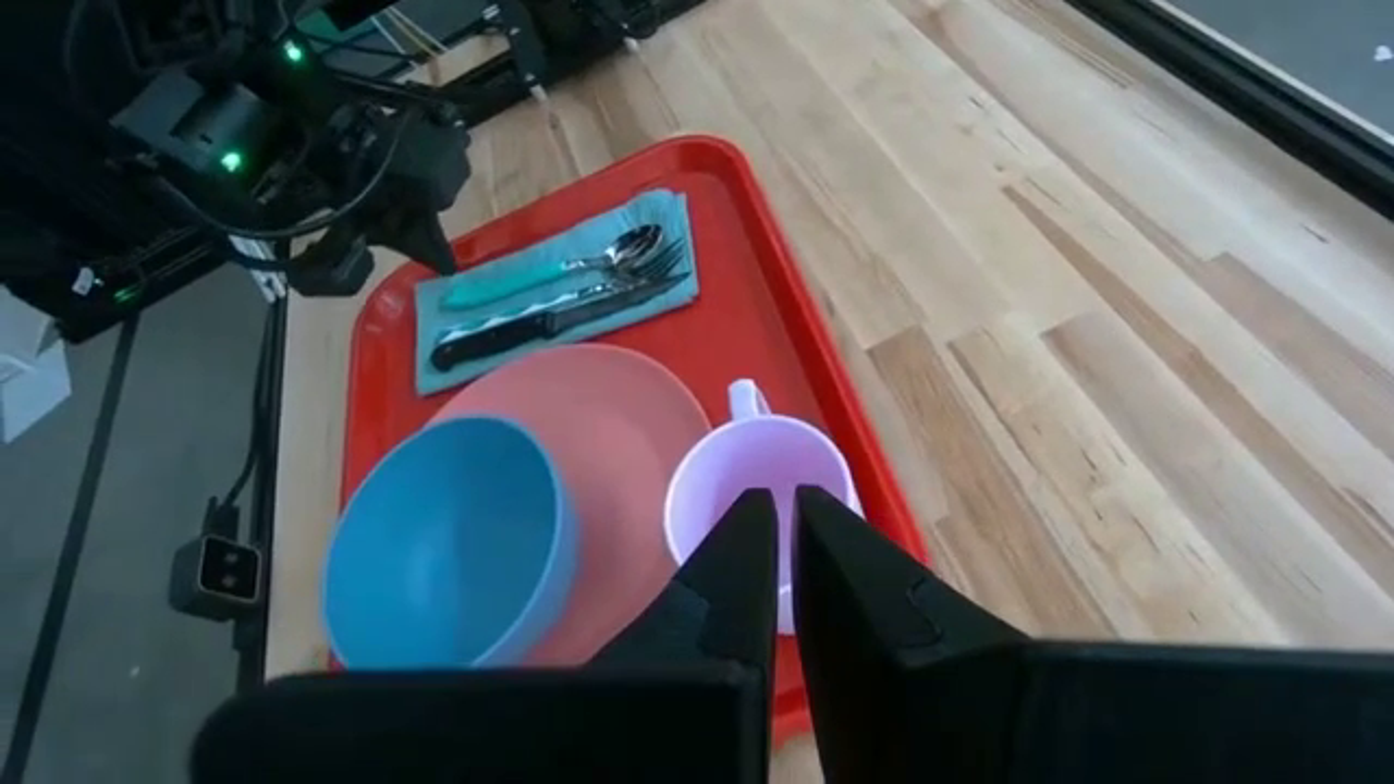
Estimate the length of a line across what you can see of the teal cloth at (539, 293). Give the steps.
Real span ≈ 23.8 cm
Opposite edges: (416, 337), (691, 239)
Span in the image = √((691 - 416)² + (337 - 239)²) = 292 px
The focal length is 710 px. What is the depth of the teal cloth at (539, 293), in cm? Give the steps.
Depth = focal length × real span / span in the image = 710 × 23.8 / 292 = 57.9 cm
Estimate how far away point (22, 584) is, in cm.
186.7
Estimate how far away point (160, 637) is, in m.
1.617
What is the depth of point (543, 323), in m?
0.532
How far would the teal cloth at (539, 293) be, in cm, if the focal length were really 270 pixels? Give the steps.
Depth = focal length × real span / span in the image = 270 × 23.8 / 292 = 22.0 cm
